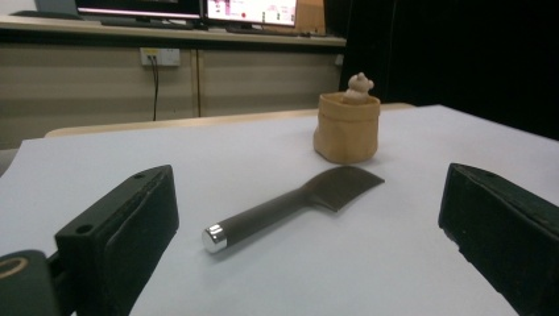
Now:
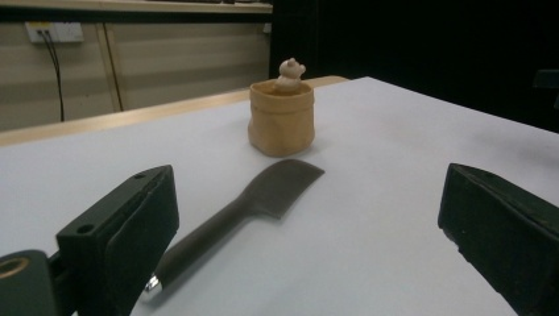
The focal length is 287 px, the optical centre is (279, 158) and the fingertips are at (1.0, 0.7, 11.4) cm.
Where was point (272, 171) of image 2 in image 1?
[332, 173]
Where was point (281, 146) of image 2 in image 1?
[343, 153]
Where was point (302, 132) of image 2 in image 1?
[365, 141]
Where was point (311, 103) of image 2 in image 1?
[377, 115]
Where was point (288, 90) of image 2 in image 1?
[355, 102]
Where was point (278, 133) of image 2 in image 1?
[342, 140]
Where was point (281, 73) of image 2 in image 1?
[350, 86]
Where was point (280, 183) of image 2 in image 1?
[339, 183]
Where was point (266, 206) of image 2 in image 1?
[325, 199]
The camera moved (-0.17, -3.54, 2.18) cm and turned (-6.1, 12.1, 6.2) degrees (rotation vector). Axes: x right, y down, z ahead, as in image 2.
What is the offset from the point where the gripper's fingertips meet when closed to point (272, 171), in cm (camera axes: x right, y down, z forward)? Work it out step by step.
In image 1: (332, 173)
Lens distortion: small
Corrected for the turn = (332, 173) rotated by (6.1, -12.1, -6.2) degrees = (271, 140)
Shift in y = 140 - 171 = -31 px
Pixels from centre = 140 - 158 = -18 px
Depth = (focal length * move down - pixels from centre * move ahead) / shift = (287 * (-3.54) - (-18) * 2.18) / (-31) = (-1015.98 - (-39.24)) / (-31) = -976.74 / (-31) = 31.5 cm
Right of the camera = (x - centre x) * depth / focal length = (272 - 279) * 31.5 / 287 = -0.8 cm
Down from the camera = (y - centre y) * depth / focal length = (171 - 158) * 31.5 / 287 = 1.4 cm
Offset = (right, down, depth) - fingertips = (-0.8, 1.4, 31.5) - (1.0, 0.7, 11.4) = (-1.8, 0.7, 20.1) cm
Would the fingertips close on that exact spot? no
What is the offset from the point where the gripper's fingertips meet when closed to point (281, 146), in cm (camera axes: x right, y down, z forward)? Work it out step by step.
In image 1: (343, 153)
Lens distortion: small
Corrected for the turn = (343, 153) rotated by (6.1, -12.1, -6.2) degrees = (279, 119)
Shift in y = 119 - 146 = -27 px
Pixels from centre = 119 - 158 = -39 px
Depth = (focal length * move down - pixels from centre * move ahead) / shift = (287 * (-3.54) - (-39) * 2.18) / (-27) = (-1015.98 - (-85.02)) / (-27) = -930.96 / (-27) = 34.5 cm
Right of the camera = (x - centre x) * depth / focal length = (281 - 279) * 34.5 / 287 = 0.2 cm
Down from the camera = (y - centre y) * depth / focal length = (146 - 158) * 34.5 / 287 = -1.4 cm
Offset = (right, down, depth) - fingertips = (0.2, -1.4, 34.5) - (1.0, 0.7, 11.4) = (-0.8, -2.1, 23.1) cm
Would the fingertips close on that exact spot? no
